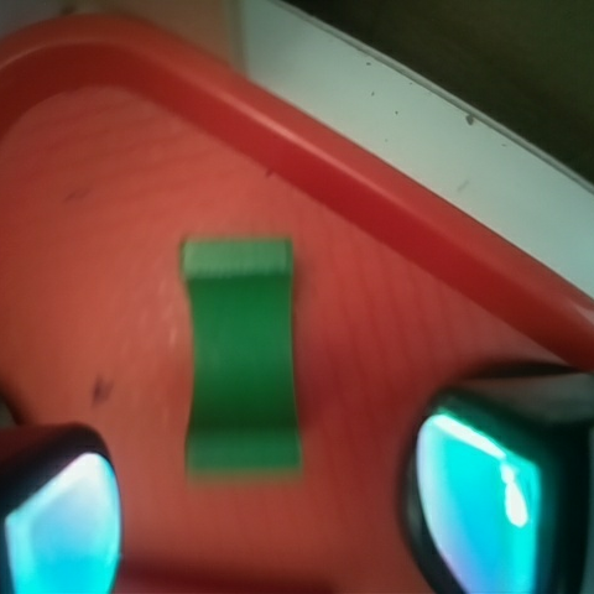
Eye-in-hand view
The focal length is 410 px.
Prompt: For my lab report, what is the width of the green block at pixel [243, 360]? A rough figure will do.
Response: 3cm

Prompt: Guess the length of the green block at pixel [243, 360]. A rough figure will do.
Response: 7cm

Prompt: From the camera, how far is the green block at pixel [243, 360]? A rough figure will do.
Response: 13cm

